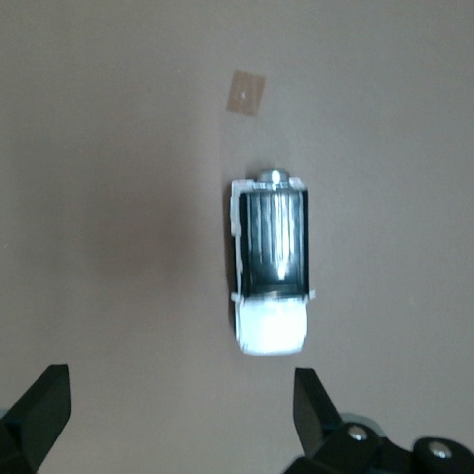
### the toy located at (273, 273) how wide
4.8 centimetres, roughly.

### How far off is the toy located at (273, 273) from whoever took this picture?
About 24.8 centimetres from the camera.

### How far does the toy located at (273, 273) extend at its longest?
Around 12.7 centimetres, longest side.

